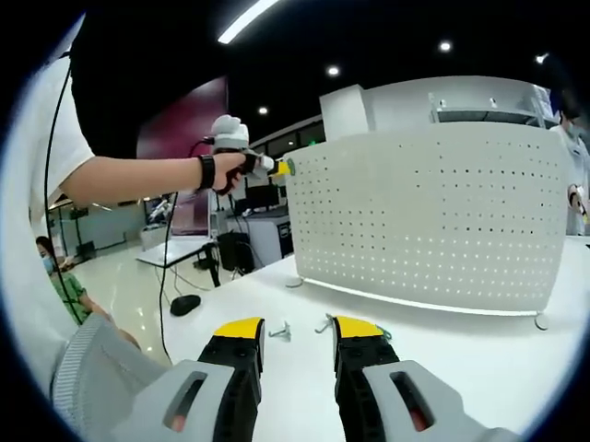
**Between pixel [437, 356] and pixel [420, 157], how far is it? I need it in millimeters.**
348 millimeters

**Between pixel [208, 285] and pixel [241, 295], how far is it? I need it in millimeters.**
2057 millimeters

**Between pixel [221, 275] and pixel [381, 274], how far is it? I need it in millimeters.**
2643 millimeters

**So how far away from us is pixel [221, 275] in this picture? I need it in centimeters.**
262.5 centimeters

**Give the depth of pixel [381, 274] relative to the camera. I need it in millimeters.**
399 millimeters

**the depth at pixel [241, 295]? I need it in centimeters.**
51.7 centimeters

